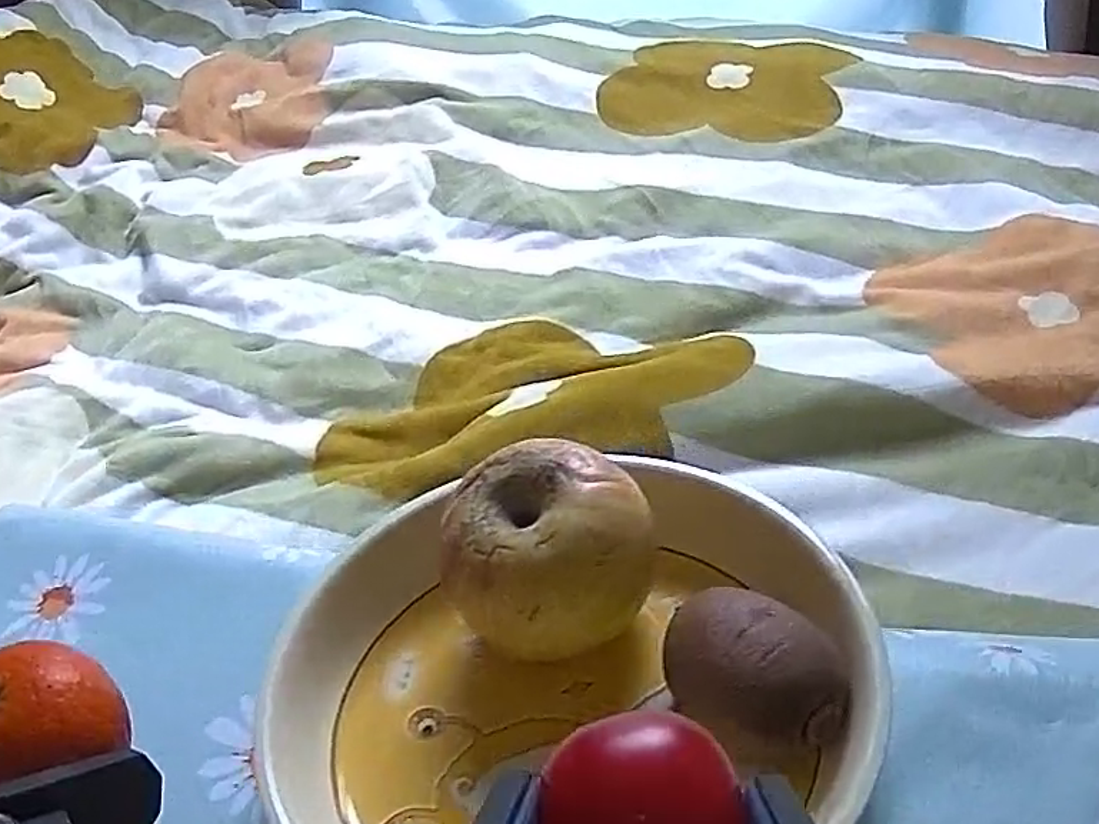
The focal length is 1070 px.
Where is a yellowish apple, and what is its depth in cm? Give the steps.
Location: (546, 536)
Opposite edges: (548, 439), (548, 660)
Size in pixels = 660 - 439 = 221 px
True size: about 7.1 cm
Distance = focal length * true size / size in pixels = 1070 * 7.1 / 221 = 34.4 cm
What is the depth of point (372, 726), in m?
0.351
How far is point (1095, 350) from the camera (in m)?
0.729
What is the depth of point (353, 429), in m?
0.750
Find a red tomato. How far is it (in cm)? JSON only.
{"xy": [640, 800], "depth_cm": 12.9}
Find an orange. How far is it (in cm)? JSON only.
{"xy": [30, 709], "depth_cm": 15.9}
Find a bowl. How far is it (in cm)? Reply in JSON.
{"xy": [363, 749], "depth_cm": 34.4}
